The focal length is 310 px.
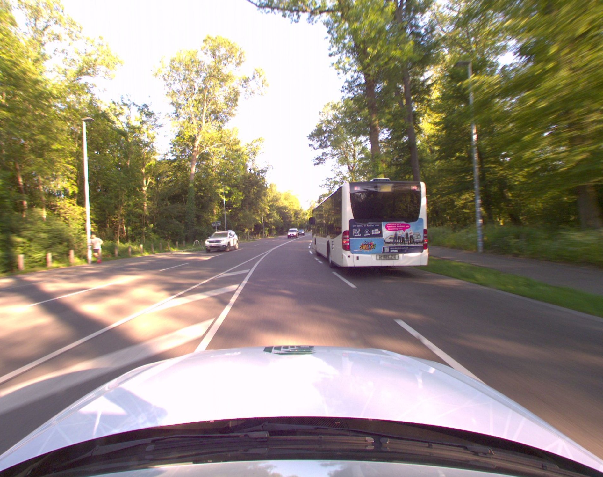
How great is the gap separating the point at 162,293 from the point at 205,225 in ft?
137

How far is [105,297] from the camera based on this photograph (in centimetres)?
753

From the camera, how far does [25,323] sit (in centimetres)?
530

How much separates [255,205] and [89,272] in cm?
5303

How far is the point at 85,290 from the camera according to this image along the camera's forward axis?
844cm

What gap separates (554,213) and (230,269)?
18788 mm

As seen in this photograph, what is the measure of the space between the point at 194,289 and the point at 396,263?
5.53 meters

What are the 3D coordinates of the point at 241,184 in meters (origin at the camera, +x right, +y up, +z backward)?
(-12.29, 10.72, -61.27)

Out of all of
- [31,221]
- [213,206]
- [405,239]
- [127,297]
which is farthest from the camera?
[213,206]

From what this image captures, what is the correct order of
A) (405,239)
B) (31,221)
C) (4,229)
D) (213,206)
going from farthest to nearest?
(213,206) > (31,221) > (4,229) > (405,239)

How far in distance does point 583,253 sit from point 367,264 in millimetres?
6541

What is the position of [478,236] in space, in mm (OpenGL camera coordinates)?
(8096, 103, -14738)

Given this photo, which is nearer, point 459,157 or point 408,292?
point 408,292

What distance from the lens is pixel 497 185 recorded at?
2212cm

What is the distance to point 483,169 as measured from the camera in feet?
71.5

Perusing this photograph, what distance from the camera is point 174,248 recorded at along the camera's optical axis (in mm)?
32944

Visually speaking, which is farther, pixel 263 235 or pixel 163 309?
pixel 263 235

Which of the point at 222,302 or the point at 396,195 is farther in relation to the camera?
the point at 396,195

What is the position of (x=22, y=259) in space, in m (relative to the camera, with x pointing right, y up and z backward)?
(-13.49, -1.01, -14.21)

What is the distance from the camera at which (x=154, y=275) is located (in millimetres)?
11376

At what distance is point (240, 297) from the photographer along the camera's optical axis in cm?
728

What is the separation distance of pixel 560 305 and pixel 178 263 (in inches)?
576

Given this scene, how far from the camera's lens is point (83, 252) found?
1997cm
